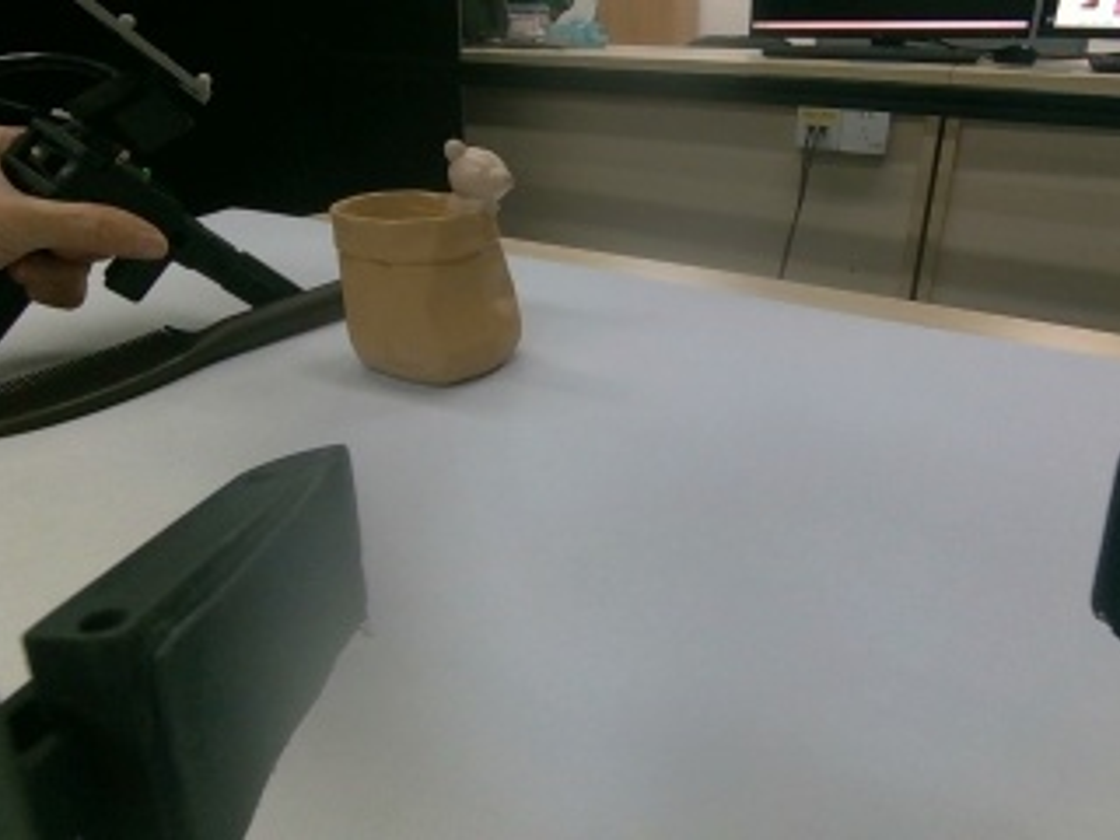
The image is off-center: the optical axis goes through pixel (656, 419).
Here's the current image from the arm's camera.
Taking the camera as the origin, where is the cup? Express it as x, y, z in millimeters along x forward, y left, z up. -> [340, 102, 60]
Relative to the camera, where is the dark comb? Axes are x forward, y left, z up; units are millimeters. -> [350, 258, 18]
